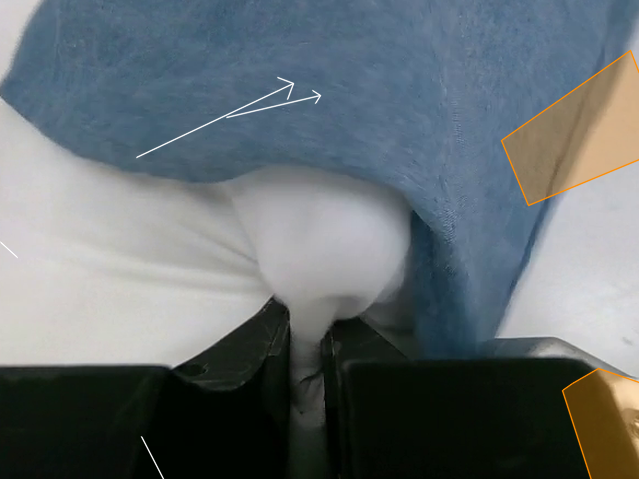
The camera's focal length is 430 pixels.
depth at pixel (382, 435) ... 3 cm
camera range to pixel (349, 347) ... 9 cm
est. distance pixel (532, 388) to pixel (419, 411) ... 1 cm
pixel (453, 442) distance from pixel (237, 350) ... 6 cm
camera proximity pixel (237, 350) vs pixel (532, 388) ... Pixel (532, 388)
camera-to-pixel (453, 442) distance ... 3 cm
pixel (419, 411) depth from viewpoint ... 3 cm
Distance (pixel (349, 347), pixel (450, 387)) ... 6 cm
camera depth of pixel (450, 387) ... 3 cm
